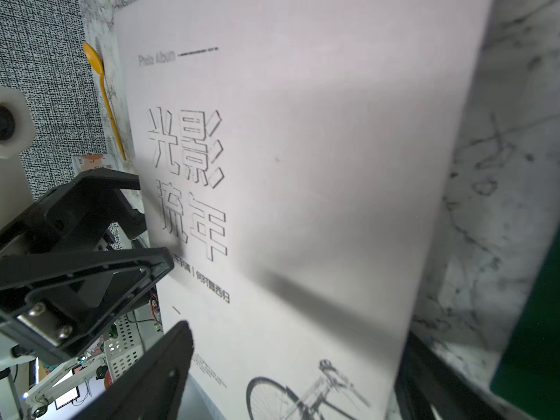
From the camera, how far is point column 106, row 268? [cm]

Point column 106, row 268 has a depth from the camera of 14.4 centimeters.

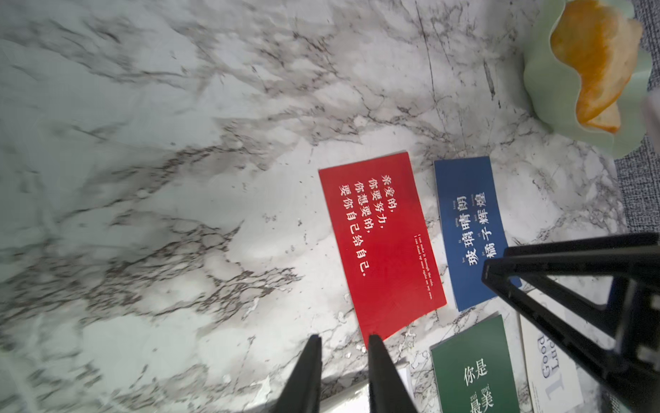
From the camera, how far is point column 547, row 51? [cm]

Point column 547, row 51 has a depth from the camera of 24.6 centimeters.

